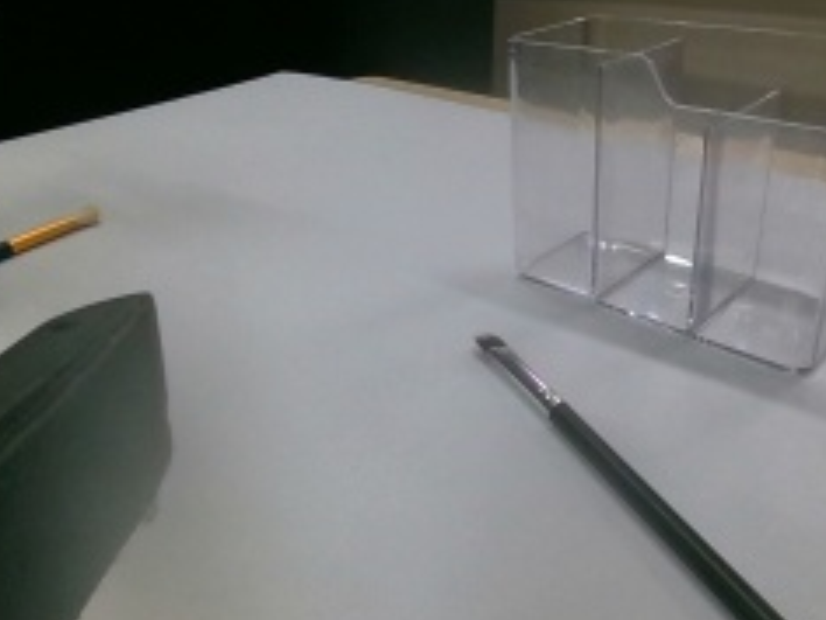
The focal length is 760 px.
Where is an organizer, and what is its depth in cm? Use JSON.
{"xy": [705, 134], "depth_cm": 24.1}
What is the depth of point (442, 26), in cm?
155.8
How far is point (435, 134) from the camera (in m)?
0.514
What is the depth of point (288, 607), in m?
0.185
